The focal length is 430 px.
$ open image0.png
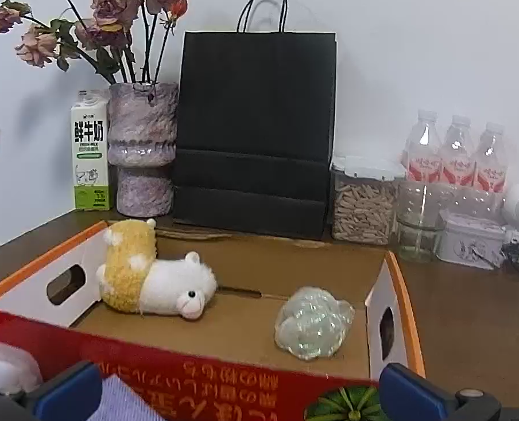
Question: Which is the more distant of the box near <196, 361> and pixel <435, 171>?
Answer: pixel <435, 171>

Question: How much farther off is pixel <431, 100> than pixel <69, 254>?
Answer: about 0.287 metres

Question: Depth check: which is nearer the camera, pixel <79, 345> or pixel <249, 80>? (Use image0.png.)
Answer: pixel <79, 345>

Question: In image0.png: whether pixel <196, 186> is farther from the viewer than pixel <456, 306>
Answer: yes

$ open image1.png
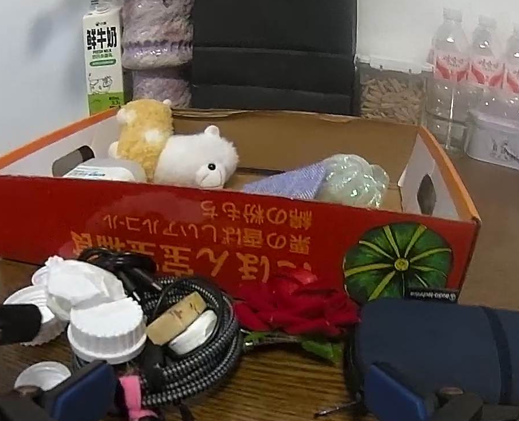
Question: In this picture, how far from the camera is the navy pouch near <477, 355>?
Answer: about 0.169 metres

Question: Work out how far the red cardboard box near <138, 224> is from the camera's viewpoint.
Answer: about 0.242 metres

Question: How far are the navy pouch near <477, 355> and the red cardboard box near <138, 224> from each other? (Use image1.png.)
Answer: about 0.194 metres

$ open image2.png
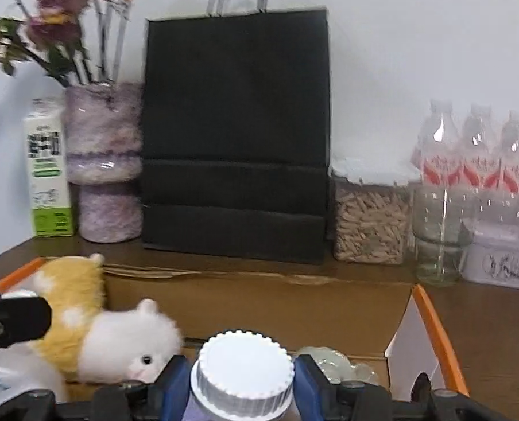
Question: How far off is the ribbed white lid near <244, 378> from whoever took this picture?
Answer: about 0.129 metres

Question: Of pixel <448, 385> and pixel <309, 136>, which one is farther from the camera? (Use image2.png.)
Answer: pixel <309, 136>

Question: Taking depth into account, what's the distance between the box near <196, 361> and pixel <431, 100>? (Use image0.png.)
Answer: about 0.633 metres

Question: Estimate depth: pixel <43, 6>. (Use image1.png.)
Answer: about 0.800 metres

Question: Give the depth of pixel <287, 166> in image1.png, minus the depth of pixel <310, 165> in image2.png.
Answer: -0.080 metres

